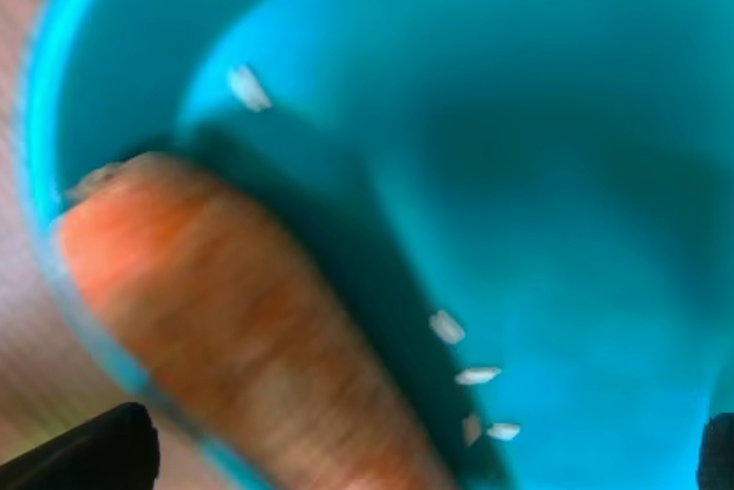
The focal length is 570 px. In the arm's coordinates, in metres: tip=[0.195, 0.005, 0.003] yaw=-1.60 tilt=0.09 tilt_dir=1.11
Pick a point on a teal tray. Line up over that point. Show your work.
Teal tray: pixel (617, 143)
Going straight down, the gripper lands at: (424, 436)
Error right in the picture ~ 0.027 m
Error up in the picture ~ 0.049 m
Picture right, in the arm's axes = (cos(yaw), sin(yaw)) = (cos(-1.60), sin(-1.60)) = (-0.029, -1.000)
Picture up, in the arm's axes = (-sin(yaw), cos(yaw)) = (1.000, -0.029)
Move = error right * picture right + error up * picture up = 0.027 * (-0.029, -1.000) + 0.049 * (1.000, -0.029) = (0.048, -0.028) m
Goal = tip + move = (0.195, 0.005) + (0.048, -0.028) = (0.243, -0.023) m
Distance to move = sqrt(0.048**2 + (-0.028)**2) = 0.056 m
Already lined up (within 0.02 m)? 0.056 >= 0.02, so no
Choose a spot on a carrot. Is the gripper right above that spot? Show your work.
Carrot: pixel (204, 288)
Going straight down, the gripper lands at: (424, 436)
Error right in the picture ~ -0.027 m
Error up in the picture ~ 0.034 m
Picture right, in the arm's axes = (cos(yaw), sin(yaw)) = (cos(-1.60), sin(-1.60)) = (-0.029, -1.000)
Picture up, in the arm's axes = (-sin(yaw), cos(yaw)) = (1.000, -0.029)
Move = error right * picture right + error up * picture up = -0.027 * (-0.029, -1.000) + 0.034 * (1.000, -0.029) = (0.035, 0.026) m
Goal = tip + move = (0.195, 0.005) + (0.035, 0.026) = (0.230, 0.031) m
Distance to move = sqrt(0.035**2 + 0.026**2) = 0.044 m
Lined up (within 0.02 m)? 0.044 >= 0.02, so no
